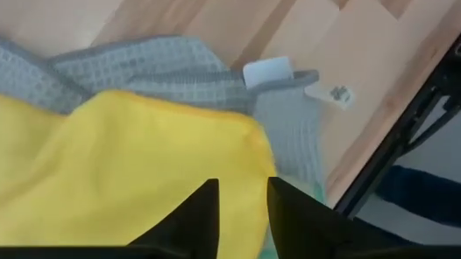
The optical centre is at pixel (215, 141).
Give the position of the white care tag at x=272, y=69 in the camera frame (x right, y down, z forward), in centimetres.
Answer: 4.1, -5.2, 20.5
